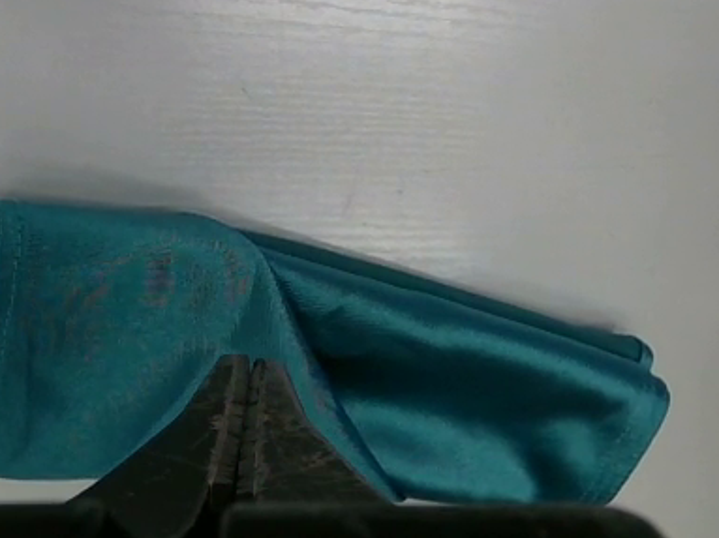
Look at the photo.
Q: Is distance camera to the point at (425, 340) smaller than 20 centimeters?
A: No.
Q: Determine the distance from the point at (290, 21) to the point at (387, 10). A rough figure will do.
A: 3 centimeters.
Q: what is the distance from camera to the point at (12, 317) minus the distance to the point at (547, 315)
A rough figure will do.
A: -12 centimeters.
